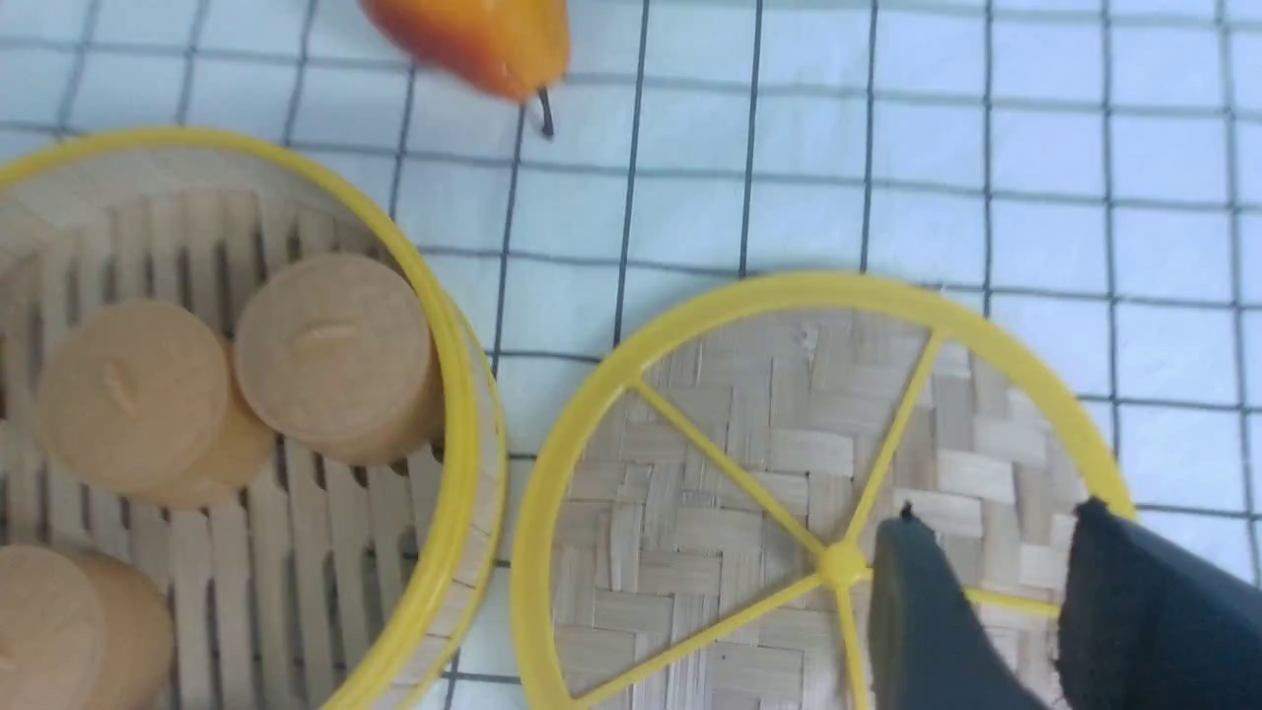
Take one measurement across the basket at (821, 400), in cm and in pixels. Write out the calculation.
True size ~ 22.1 cm
Opposite edges: (526, 491), (1126, 491)
Size in pixels = 1126 - 526 = 600 px
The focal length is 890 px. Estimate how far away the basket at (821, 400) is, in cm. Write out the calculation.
Distance = focal length * true size / size in pixels = 890 * 22.1 / 600 = 32.8 cm
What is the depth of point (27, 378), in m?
0.34
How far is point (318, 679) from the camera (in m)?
0.31
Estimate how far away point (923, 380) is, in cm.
33.5
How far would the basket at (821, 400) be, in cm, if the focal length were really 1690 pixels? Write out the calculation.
Distance = focal length * true size / size in pixels = 1690 * 22.1 / 600 = 62.2 cm
